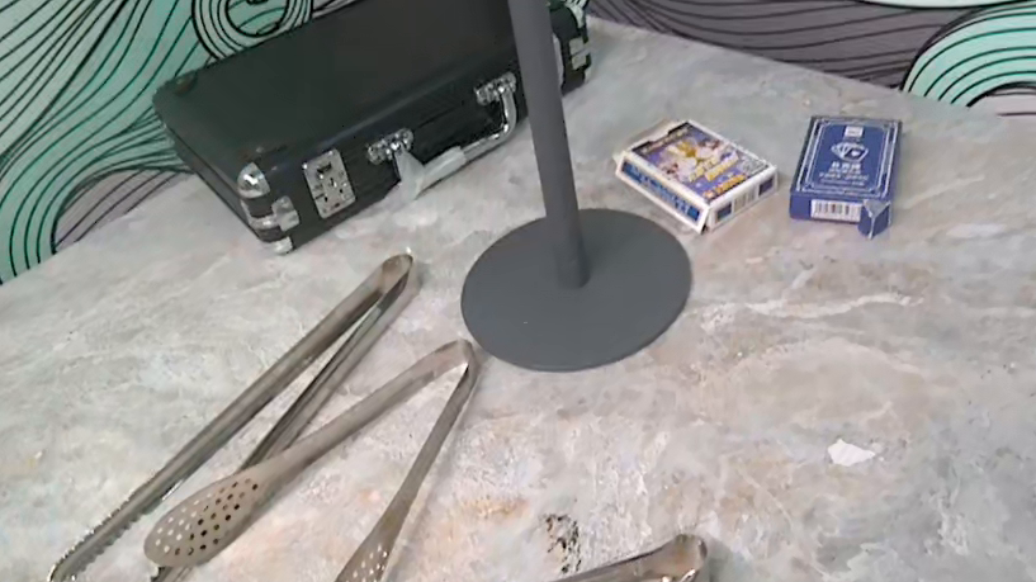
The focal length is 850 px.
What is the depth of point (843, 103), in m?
0.646
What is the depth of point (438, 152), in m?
0.661
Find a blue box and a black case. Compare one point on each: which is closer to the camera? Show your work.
Blue box: at (848, 147), depth ≈ 57.1 cm
Black case: at (392, 77), depth ≈ 64.7 cm
Comparison: 57.1 < 64.7
Closer: blue box
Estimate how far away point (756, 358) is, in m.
0.471
